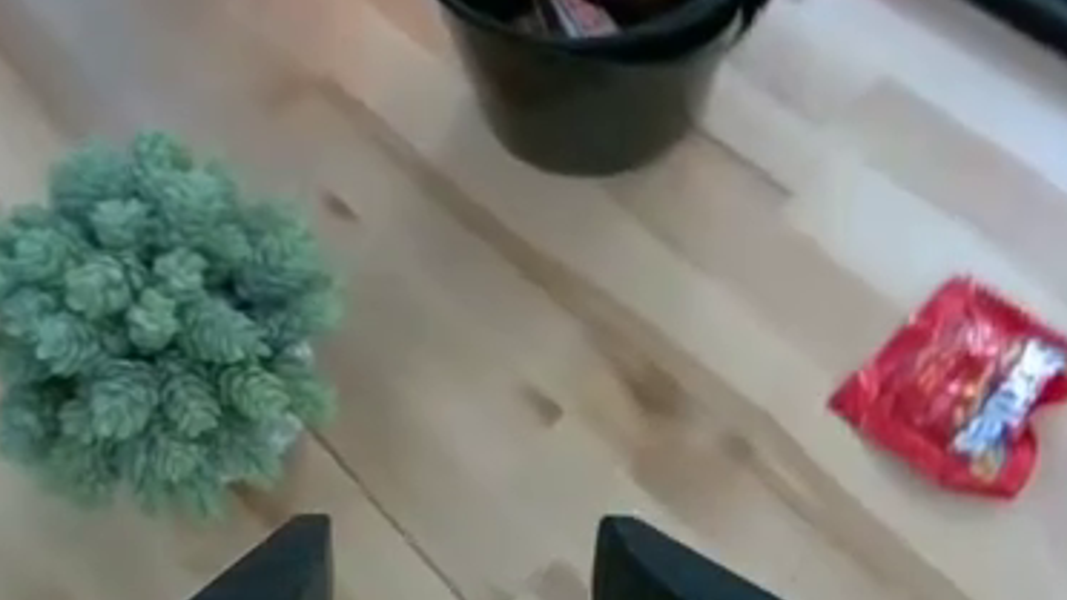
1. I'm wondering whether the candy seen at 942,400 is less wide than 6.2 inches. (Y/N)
Y
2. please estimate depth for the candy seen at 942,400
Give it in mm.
~366 millimeters
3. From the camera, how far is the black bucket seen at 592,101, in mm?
~369 millimeters
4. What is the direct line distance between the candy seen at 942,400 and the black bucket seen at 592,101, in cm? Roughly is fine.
~18 centimeters
